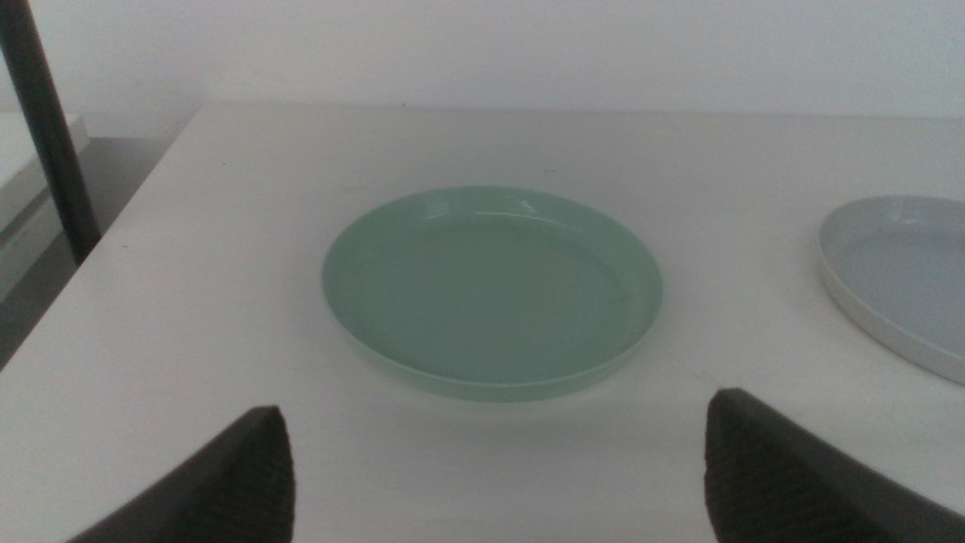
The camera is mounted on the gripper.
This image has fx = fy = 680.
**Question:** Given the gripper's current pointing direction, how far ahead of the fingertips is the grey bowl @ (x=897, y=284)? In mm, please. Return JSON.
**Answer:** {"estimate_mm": 263}

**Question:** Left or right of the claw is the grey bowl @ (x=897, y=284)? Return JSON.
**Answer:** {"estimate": "right"}

